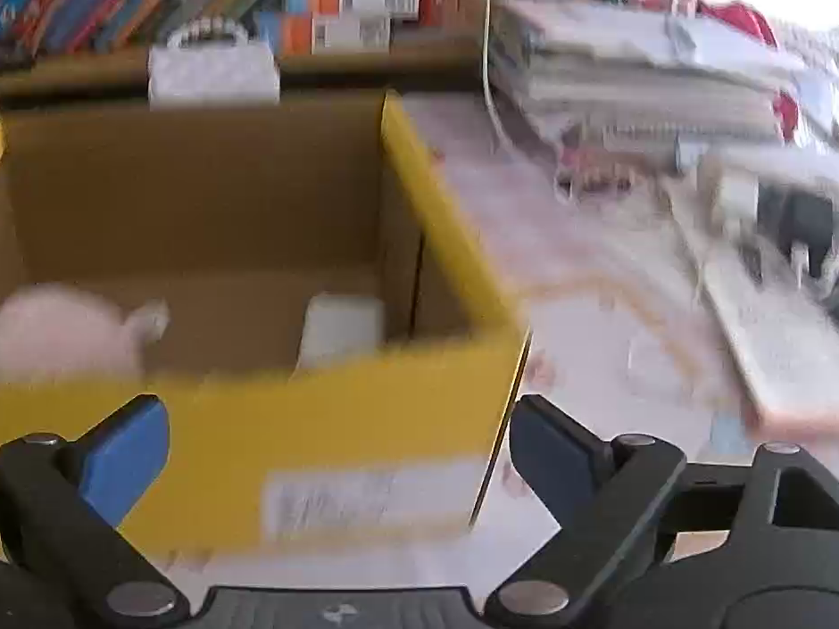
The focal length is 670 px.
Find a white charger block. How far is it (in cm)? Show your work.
Pixel: (343, 325)
Opposite edges: (303, 331), (384, 331)
Span in the image = 384 − 303 = 81 px
Physical span ≈ 4.3 cm
Depth = focal length × physical span / span in the image = 670 × 4.3 / 81 = 35.6 cm
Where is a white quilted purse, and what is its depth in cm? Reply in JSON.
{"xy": [213, 75], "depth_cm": 60.8}
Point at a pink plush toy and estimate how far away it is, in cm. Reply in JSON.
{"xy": [57, 329], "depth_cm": 28.5}
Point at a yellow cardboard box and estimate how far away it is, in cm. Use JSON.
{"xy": [361, 441], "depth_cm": 22.5}
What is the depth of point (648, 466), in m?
0.080
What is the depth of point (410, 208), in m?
0.335
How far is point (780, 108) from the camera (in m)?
0.536
